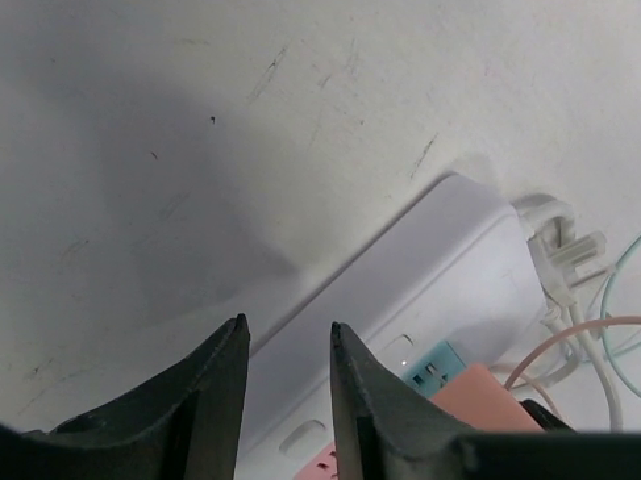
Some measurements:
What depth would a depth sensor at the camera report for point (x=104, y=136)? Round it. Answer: Approx. 12 cm.
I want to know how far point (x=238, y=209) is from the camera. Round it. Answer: Approx. 15 cm.
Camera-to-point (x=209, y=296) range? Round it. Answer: Approx. 16 cm.
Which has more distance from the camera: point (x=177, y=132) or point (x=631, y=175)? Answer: Point (x=631, y=175).
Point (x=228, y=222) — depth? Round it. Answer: Approx. 15 cm.
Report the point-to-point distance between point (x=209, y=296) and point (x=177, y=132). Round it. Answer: Approx. 5 cm.
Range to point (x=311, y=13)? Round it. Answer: Approx. 13 cm.
